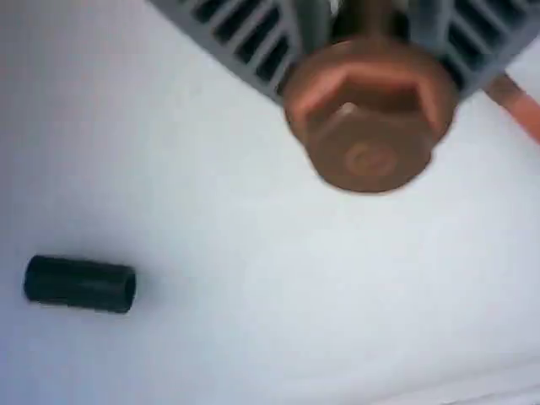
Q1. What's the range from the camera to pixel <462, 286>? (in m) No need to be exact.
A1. 0.29 m

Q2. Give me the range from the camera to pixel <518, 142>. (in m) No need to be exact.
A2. 0.31 m

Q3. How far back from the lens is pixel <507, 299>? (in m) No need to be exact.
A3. 0.29 m

